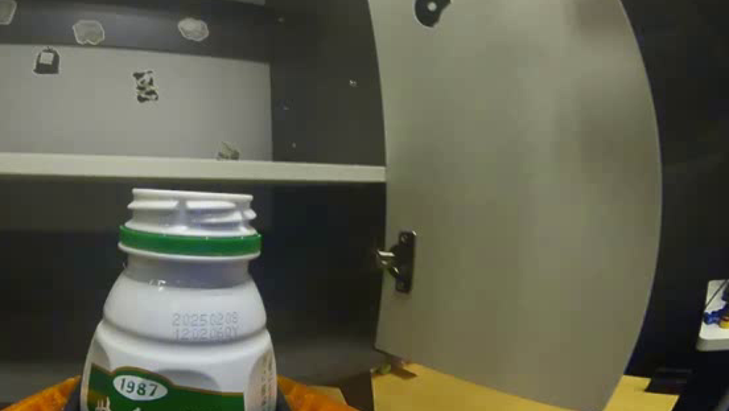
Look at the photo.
[request] Do you think the point at (481, 390) or the point at (156, 321) is closer to the camera?
[reply] point at (156, 321)
[request] What depth would a depth sensor at the camera report for the point at (210, 342) in inches?
[reply] 3.3
[request] In this picture, how far from the camera is the point at (274, 272) in inches?
[reply] 23.1
[request] please estimate depth for the point at (264, 335)
(in inches)
[reply] 4.0
[request] Which one is more in the foreground, the point at (517, 50) or the point at (204, 126)?
[reply] point at (517, 50)
